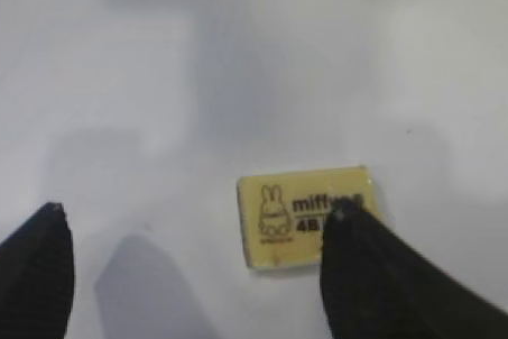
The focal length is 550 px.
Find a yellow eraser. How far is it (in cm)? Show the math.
Pixel: (305, 217)
Endpoints: (306, 171), (315, 265)
Size in the image = sqrt((315 - 306)^2 + (265 - 171)^2) = 94 px
Real size: about 2.2 cm
Depth = focal length * real size / size in the image = 550 * 2.2 / 94 = 12.9 cm
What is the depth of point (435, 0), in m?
0.164
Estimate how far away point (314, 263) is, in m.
0.130
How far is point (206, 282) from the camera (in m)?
0.137
